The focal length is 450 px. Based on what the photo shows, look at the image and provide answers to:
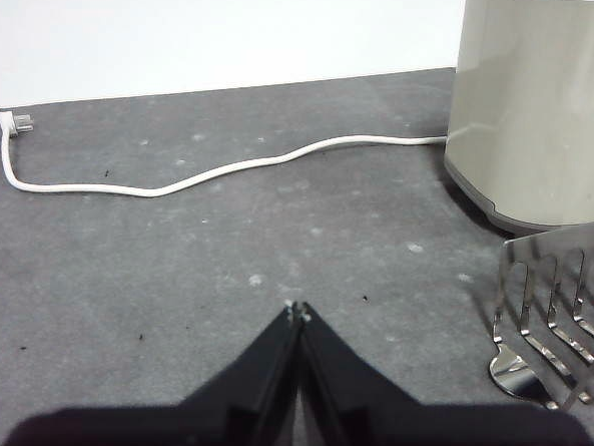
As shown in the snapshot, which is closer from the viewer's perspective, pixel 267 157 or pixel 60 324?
pixel 60 324

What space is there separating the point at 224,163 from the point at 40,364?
275 mm

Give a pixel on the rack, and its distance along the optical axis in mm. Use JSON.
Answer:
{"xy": [555, 312], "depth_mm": 281}

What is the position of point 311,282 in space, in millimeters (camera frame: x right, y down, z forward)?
(10, 42, 321)

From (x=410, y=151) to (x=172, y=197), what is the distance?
255 millimetres

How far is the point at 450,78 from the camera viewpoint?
0.704 metres

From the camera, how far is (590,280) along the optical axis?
0.309 metres

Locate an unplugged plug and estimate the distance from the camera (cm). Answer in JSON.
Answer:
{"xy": [15, 122], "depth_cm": 56.9}

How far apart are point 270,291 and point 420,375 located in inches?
4.48

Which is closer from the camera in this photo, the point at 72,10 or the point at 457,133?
the point at 457,133

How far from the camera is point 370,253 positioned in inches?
13.61

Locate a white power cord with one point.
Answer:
(209, 170)

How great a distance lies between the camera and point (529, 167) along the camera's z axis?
31.2cm

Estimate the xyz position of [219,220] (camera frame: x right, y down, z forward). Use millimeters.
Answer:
(-67, -2, 395)

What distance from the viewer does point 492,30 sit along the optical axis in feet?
1.022

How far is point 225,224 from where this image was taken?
390 mm

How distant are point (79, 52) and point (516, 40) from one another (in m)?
0.592

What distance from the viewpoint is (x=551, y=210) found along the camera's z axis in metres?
0.320

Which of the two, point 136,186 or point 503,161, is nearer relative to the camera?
point 503,161

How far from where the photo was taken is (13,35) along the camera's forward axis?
627 millimetres
